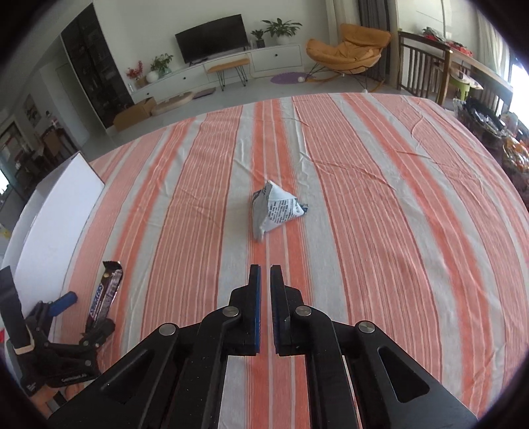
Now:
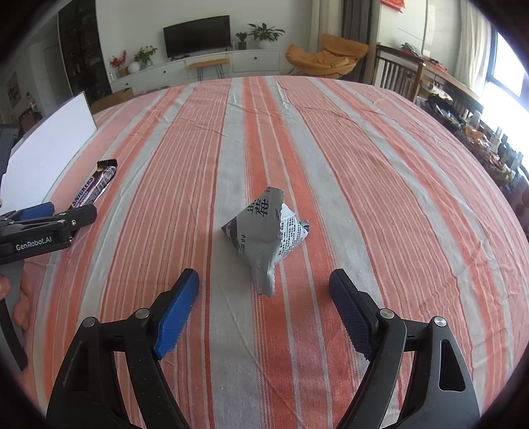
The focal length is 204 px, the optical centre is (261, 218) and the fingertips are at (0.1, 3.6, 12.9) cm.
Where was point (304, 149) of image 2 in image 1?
[318, 264]
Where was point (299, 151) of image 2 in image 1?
[312, 267]
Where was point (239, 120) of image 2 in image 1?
[244, 202]
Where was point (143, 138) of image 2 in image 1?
[144, 221]
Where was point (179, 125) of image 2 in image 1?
[179, 203]
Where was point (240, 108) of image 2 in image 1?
[248, 173]
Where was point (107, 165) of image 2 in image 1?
[112, 268]
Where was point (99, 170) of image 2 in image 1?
[106, 275]
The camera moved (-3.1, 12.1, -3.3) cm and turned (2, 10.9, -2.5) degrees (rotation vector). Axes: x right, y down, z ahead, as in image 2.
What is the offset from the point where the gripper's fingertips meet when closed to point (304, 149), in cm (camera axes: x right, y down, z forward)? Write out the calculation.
Same point in image 1: (318, 264)
Lens distortion: small
Corrected for the turn = (318, 264) rotated by (-2, -10.9, 2.5) degrees = (276, 271)
Shift in y = 271 − 149 = 122 px
Pixels from centre = 271 − 218 = 53 px
Depth = (focal length × move down − pixels from centre × move ahead) ÷ shift = (204 × 12.1 − 53 × (-3.3)) ÷ 122 = (2468.4 − (-174.9)) ÷ 122 = 2643.3 ÷ 122 = 21.7 cm
Right of the camera ≈ 4.8 cm
Down from the camera ≈ -7.7 cm
From the fingertips = (right, down, depth) − fingertips = (4.8, -7.7, 21.7) − (0.1, 3.6, 12.9) = (4.7, -11.3, 8.8) cm
Is that point where the fingertips would close? no
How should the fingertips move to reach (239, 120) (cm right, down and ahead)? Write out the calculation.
Same point in image 1: (244, 202)
Lens distortion: too large to triangulate
Depth ≈ 25.5 cm
Right of the camera ≈ -3.0 cm
Down from the camera ≈ -13.4 cm
From the fingertips = (right, down, depth) − fingertips = (-3.0, -13.4, 25.5) − (0.1, 3.6, 12.9) = (-3.1, -17.0, 12.6) cm
Is that point where the fingertips would close? no
